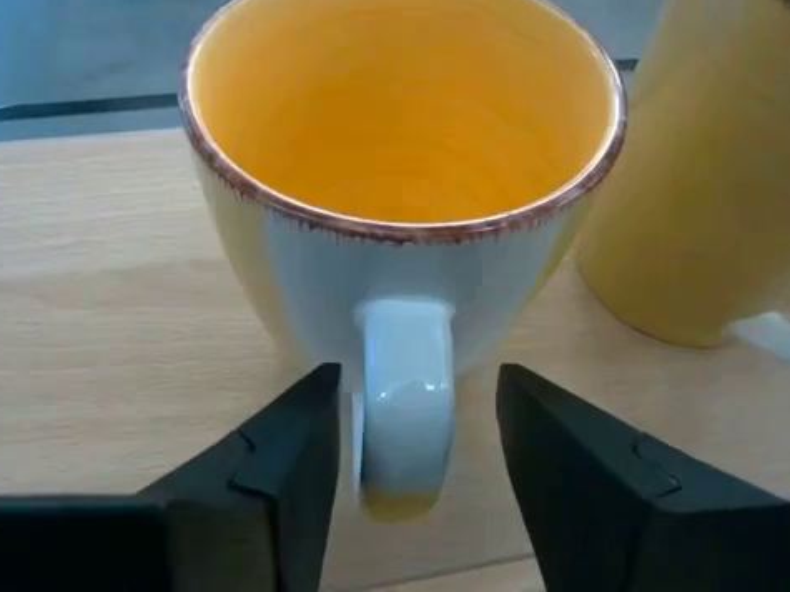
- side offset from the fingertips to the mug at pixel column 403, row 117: 4 mm left
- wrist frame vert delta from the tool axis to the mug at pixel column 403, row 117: 51 mm up
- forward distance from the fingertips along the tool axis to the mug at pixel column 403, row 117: 51 mm
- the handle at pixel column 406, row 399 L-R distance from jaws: 6 mm left
